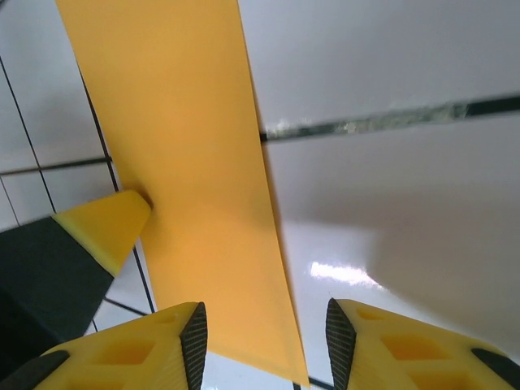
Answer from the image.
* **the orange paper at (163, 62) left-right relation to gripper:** Left
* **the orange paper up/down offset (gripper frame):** 0.064 meters up
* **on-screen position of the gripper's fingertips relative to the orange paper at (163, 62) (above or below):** Below
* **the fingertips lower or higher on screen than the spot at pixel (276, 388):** Higher
